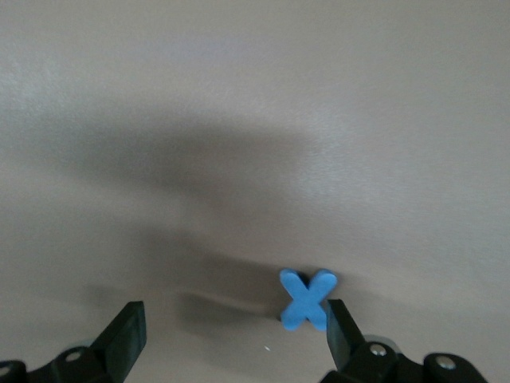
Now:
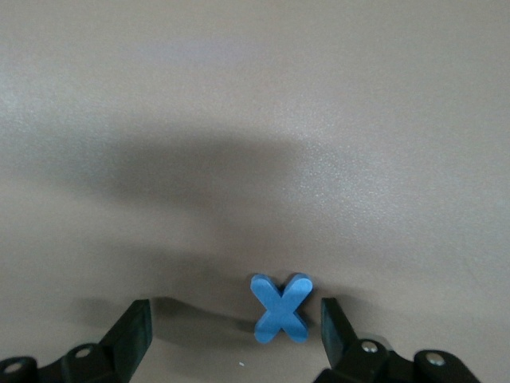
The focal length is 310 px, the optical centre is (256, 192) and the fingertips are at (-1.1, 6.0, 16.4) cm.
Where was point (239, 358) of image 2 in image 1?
[265, 343]
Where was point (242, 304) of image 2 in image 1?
[271, 294]
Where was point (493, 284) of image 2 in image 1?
[496, 284]
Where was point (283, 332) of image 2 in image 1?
[308, 321]
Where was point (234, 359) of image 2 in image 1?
[260, 344]
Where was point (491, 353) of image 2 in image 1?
[491, 346]
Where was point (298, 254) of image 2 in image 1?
[320, 249]
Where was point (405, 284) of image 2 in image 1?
[417, 282]
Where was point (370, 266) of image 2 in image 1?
[387, 265]
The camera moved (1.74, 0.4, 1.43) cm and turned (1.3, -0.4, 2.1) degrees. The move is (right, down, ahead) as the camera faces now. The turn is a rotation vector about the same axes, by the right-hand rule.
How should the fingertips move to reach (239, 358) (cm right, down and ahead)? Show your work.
Same point in image 1: (265, 343)
Lens distortion: small
Corrected for the turn = (265, 343) rotated by (-1.3, 0.4, -2.1) degrees = (273, 351)
Disparity in x = 273 − 239 = 34 px
Pixels from centre = 273 − 256 = 17 px
Depth = (focal length × move right − pixels from centre × move ahead) / disparity = (310 × 1.74 − 17 × 1.43) / 34 = (539.4 − 24.31) / 34 = 515.09 / 34 = 15.1 cm
Right of the camera = (x − centre x) × depth / focal length = (239 − 256) × 15.1 / 310 = -0.8 cm
Down from the camera = (y − centre y) × depth / focal length = (358 − 192) × 15.1 / 310 = 8.1 cm
Offset = (right, down, depth) − fingertips = (-0.8, 8.1, 15.1) − (-1.1, 6.0, 16.4) = (0.3, 2.1, -1.3) cm
If I closed now, would that point be between the fingertips? no
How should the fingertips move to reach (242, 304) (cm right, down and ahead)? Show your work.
Same point in image 1: (271, 294)
Lens distortion: small
Corrected for the turn = (271, 294) rotated by (-1.3, 0.4, -2.1) degrees = (277, 301)
Disparity in x = 277 − 242 = 35 px
Pixels from centre = 277 − 256 = 21 px
Depth = (focal length × move right − pixels from centre × move ahead) / disparity = (310 × 1.74 − 21 × 1.43) / 35 = (539.4 − 30.03) / 35 = 509.37 / 35 = 14.6 cm
Right of the camera = (x − centre x) × depth / focal length = (242 − 256) × 14.6 / 310 = -0.7 cm
Down from the camera = (y − centre y) × depth / focal length = (304 − 192) × 14.6 / 310 = 5.3 cm
Offset = (right, down, depth) − fingertips = (-0.7, 5.3, 14.6) − (-1.1, 6.0, 16.4) = (0.4, -0.7, -1.8) cm
If I closed now, would that point be between the fingertips? yes
